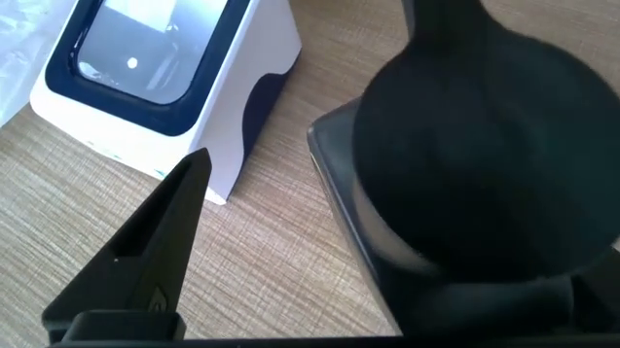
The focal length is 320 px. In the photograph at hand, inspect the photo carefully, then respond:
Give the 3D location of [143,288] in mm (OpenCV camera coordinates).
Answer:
(-38, 26, 72)

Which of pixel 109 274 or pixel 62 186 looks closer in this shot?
pixel 109 274

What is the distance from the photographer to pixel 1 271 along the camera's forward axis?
0.588ft

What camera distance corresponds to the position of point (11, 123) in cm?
20.5

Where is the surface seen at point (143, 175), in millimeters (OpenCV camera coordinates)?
(-99, 1, 188)

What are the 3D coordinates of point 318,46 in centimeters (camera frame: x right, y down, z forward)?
(0.6, -8.1, 19.9)

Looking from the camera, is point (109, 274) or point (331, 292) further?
point (331, 292)

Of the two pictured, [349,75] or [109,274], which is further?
[349,75]

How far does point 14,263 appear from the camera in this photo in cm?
18.0

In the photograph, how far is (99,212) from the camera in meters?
0.184

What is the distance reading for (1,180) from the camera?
0.192m

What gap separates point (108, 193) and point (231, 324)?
0.346 feet

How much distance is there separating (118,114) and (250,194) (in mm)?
75

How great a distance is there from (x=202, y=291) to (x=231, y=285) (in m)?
0.015

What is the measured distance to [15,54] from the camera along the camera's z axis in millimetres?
212

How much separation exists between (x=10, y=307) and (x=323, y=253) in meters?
0.177

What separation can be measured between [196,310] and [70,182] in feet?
0.366

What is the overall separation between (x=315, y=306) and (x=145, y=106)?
0.123 m

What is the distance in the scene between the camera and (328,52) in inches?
7.75

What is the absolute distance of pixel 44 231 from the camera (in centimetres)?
18.4

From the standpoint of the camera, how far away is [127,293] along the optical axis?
68 mm
